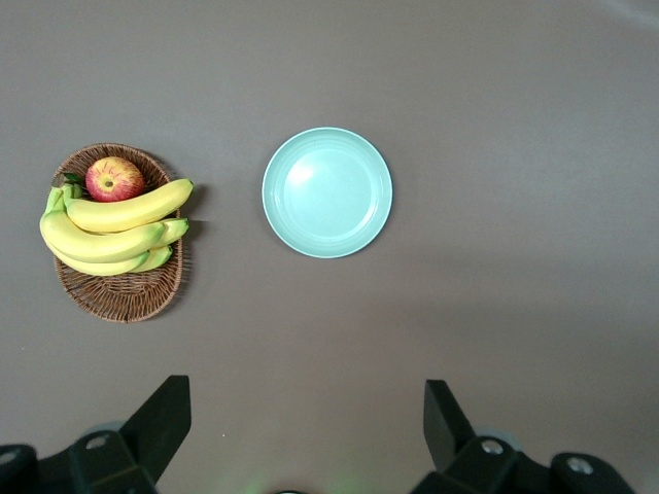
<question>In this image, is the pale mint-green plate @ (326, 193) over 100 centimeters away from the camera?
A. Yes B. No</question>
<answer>B</answer>
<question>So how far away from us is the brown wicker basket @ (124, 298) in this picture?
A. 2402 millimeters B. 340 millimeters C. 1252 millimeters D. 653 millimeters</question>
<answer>D</answer>
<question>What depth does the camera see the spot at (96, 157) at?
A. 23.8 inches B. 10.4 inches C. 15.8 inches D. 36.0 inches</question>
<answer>A</answer>
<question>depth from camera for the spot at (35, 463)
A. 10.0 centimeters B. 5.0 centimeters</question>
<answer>A</answer>
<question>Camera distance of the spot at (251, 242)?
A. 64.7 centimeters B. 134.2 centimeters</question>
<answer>A</answer>
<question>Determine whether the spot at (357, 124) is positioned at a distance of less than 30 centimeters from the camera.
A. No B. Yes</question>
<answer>A</answer>
